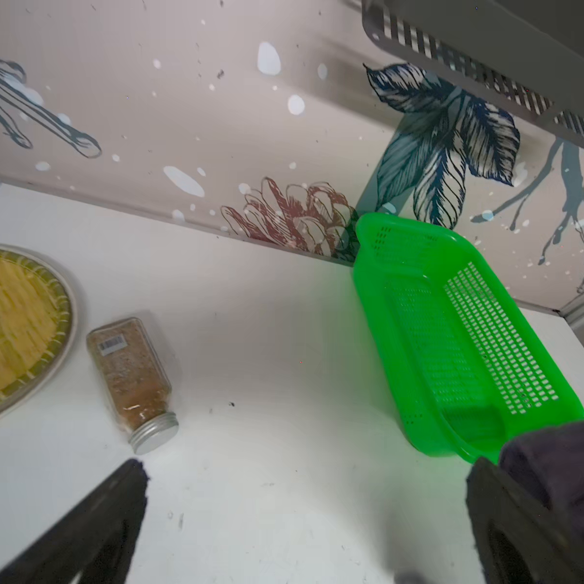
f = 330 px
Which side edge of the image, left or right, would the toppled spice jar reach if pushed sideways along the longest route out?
right
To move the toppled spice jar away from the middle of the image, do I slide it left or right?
left
